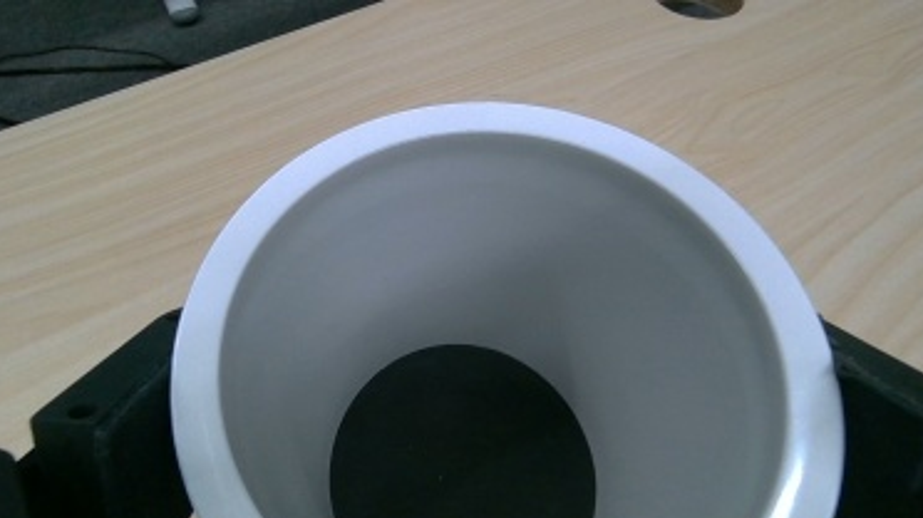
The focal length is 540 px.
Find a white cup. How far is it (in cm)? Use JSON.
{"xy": [666, 348], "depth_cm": 8.9}
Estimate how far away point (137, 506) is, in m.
0.065
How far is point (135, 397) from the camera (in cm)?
6.4
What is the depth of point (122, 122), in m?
0.238
